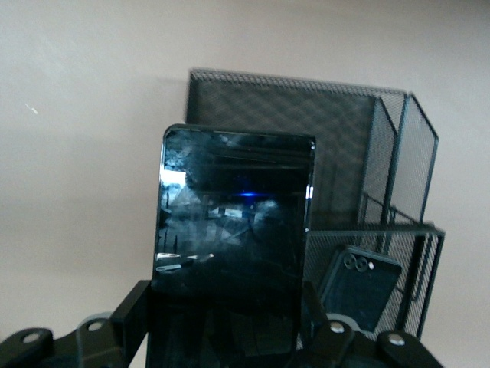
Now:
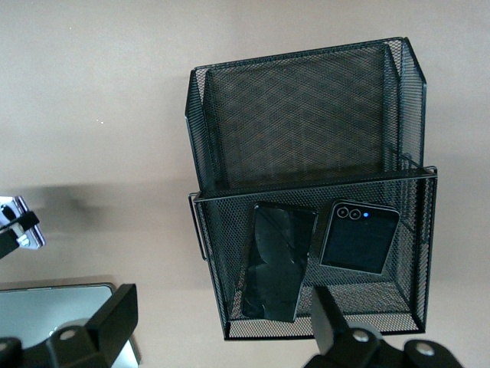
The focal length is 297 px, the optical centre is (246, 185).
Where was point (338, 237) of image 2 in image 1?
[337, 290]
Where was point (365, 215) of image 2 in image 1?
[370, 266]
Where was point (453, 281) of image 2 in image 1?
hidden
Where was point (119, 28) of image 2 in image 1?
out of view
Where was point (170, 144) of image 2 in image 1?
[127, 155]
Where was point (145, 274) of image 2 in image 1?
[51, 325]
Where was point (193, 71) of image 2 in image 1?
[193, 71]
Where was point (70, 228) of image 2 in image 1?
out of view
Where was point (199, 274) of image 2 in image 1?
hidden
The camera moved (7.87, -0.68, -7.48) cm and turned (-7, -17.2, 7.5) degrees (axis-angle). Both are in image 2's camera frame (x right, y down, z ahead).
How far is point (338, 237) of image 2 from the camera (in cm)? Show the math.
In image 1: (337, 290)
Lens distortion: small
Corrected for the turn = (337, 290) rotated by (7, 17.2, -7.5) degrees = (455, 243)
Disparity in x = 455 - 338 = 117 px
Pixels from centre = 455 - 246 = 209 px
Depth = (focal length × move right - pixels from centre × move ahead) / disparity = (297 × 7.87 - 209 × (-7.48)) / 117 = (2337.39 - (-1563.32)) / 117 = 3900.71 / 117 = 33.3 cm
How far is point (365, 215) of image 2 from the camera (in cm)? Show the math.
In image 1: (370, 266)
Lens distortion: small
Corrected for the turn = (370, 266) rotated by (7, 17.2, -7.5) degrees = (498, 214)
Disparity in x = 498 - 365 = 133 px
Pixels from centre = 498 - 246 = 252 px
Depth = (focal length × move right - pixels from centre × move ahead) / disparity = (297 × 7.87 - 252 × (-7.48)) / 133 = (2337.39 - (-1884.96)) / 133 = 4222.35 / 133 = 31.7 cm
